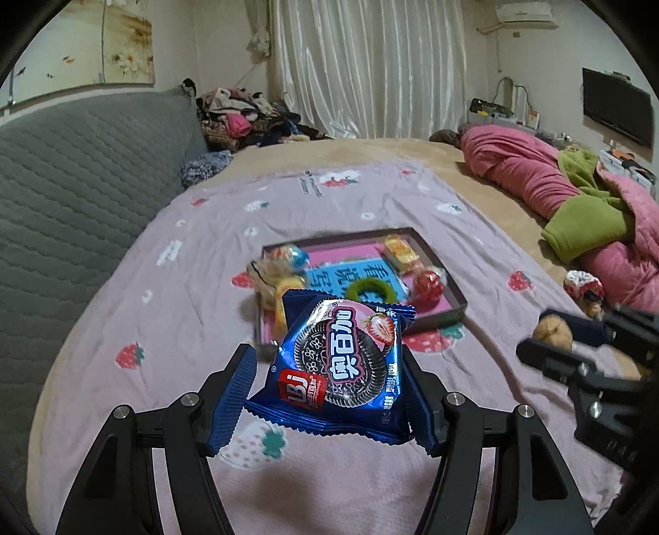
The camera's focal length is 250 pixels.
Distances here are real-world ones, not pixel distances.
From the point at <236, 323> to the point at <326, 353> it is 305 mm.
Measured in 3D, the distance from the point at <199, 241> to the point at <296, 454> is 507 mm.
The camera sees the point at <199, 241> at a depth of 549 mm.
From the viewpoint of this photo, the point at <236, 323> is 370 mm away.
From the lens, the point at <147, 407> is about 249 mm away.
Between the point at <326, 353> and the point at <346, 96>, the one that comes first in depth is the point at <326, 353>.
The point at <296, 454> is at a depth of 221 mm.
